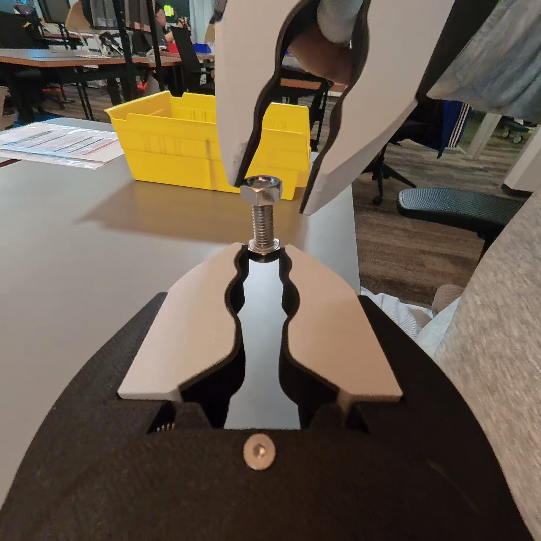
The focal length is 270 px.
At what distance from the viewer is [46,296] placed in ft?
0.794

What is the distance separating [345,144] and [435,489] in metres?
0.100

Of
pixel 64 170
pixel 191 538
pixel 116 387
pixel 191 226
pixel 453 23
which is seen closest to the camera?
pixel 191 538

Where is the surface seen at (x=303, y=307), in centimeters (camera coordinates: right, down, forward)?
(1.1, 1.2, 8.8)

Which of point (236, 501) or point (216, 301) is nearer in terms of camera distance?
point (236, 501)

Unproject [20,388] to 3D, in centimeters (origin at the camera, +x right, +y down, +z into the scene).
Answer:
(-16.9, 7.9, 18.1)

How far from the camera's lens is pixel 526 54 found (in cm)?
22.5

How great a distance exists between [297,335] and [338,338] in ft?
0.039

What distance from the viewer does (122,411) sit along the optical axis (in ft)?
0.197

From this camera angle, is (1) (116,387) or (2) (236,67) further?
(2) (236,67)

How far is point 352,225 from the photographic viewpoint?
0.390 m

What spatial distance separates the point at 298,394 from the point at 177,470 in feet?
0.115

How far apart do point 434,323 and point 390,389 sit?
260mm

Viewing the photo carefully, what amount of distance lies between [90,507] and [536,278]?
10.54 inches

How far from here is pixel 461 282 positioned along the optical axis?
1489 mm

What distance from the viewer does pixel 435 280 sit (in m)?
1.489

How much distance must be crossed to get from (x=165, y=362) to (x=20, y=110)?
9.240ft

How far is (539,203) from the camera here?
20.3 centimetres

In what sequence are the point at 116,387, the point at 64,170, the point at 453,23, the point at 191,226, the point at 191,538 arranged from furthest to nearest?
1. the point at 64,170
2. the point at 191,226
3. the point at 453,23
4. the point at 116,387
5. the point at 191,538

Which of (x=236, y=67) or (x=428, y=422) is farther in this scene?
(x=236, y=67)

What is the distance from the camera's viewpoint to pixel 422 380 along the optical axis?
67 mm

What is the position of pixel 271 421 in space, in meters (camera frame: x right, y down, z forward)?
(0.001, 0.099, 0.181)

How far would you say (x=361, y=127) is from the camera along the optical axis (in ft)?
0.327
